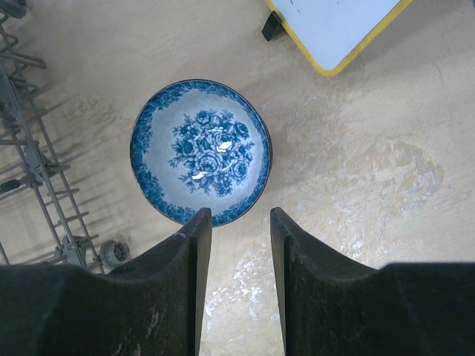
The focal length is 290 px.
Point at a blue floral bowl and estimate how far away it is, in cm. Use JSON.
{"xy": [202, 144], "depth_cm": 27.7}
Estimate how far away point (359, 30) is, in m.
0.227
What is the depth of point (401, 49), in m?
0.287
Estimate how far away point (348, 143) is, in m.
0.307
